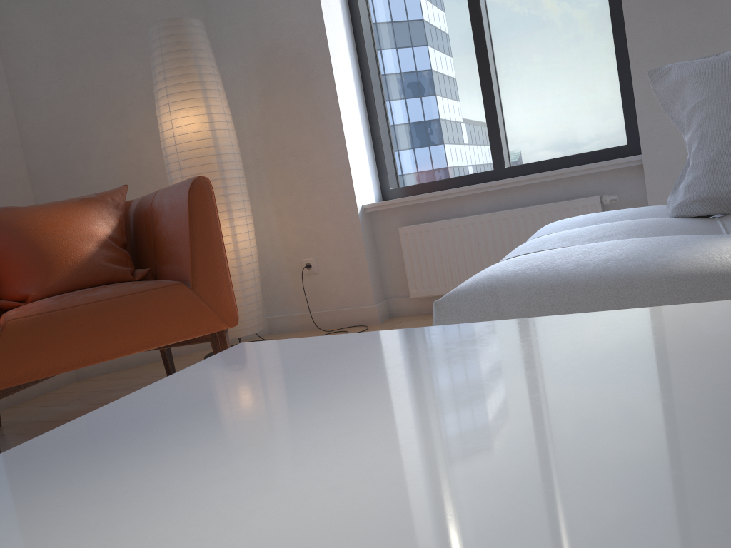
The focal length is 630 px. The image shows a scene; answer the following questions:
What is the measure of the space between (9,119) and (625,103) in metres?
2.86

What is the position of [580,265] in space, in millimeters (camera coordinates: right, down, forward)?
(368, -15, 1082)

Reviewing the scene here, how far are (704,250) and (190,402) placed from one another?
854 mm

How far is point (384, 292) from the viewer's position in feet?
10.9

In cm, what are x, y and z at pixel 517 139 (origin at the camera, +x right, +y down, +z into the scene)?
(78, -69, 322)

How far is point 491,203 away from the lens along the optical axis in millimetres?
3016

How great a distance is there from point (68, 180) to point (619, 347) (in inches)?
123

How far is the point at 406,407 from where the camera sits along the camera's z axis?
442 millimetres

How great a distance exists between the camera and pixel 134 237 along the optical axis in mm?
2605

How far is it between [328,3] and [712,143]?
216 cm

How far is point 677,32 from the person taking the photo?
97.2 inches

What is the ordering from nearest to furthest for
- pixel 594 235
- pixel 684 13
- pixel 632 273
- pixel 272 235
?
pixel 632 273, pixel 594 235, pixel 684 13, pixel 272 235

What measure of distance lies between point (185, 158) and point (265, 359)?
2294mm

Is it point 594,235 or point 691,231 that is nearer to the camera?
point 691,231

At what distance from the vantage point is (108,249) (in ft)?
7.53

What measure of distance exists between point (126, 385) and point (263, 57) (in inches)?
68.0

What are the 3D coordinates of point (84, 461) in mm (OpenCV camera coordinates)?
(-200, 133, 451)

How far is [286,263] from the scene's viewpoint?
3351 millimetres

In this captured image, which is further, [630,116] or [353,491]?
[630,116]

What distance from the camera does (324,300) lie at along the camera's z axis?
3.30 m

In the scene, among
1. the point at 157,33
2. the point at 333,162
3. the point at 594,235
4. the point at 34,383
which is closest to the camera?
the point at 594,235

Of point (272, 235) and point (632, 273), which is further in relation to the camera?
point (272, 235)

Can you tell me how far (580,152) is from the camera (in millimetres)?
3115
